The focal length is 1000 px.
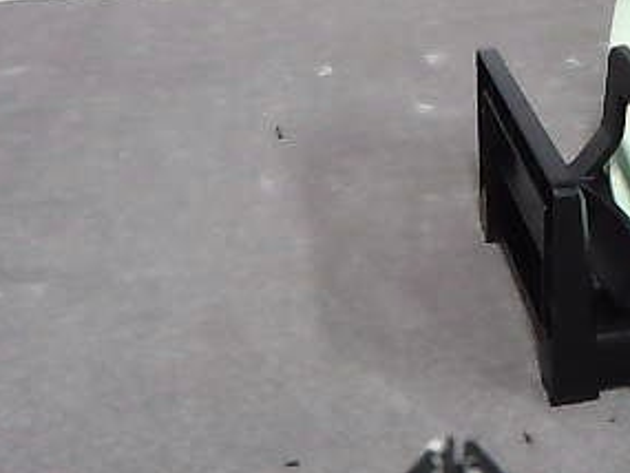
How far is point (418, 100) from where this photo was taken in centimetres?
53.8

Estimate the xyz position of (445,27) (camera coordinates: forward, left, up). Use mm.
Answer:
(628, -81, 131)

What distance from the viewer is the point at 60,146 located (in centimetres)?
52.8

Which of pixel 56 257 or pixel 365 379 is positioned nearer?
pixel 365 379

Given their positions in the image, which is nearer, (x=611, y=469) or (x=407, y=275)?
(x=611, y=469)

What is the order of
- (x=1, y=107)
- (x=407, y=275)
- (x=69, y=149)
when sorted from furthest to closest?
(x=1, y=107) → (x=69, y=149) → (x=407, y=275)

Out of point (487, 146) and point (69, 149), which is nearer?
point (487, 146)

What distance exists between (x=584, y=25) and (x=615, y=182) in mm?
250

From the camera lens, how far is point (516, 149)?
34.1cm

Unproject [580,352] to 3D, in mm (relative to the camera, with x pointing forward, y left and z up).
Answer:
(307, -83, -36)

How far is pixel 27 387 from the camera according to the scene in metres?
0.357

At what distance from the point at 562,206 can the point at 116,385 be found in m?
0.165

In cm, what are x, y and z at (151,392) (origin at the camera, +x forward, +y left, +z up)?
(34.7, 5.4, -5.3)

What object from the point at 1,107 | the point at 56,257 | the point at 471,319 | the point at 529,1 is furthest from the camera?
the point at 529,1

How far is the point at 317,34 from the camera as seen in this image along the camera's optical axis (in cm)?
63.7

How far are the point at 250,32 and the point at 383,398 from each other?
37.7cm

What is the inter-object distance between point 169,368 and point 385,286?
0.283ft

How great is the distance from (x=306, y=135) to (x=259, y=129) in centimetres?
2.8

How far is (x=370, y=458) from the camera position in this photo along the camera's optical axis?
0.305m

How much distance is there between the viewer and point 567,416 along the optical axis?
1.016 feet

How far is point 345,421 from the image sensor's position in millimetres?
322

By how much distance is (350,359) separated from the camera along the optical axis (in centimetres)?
34.9
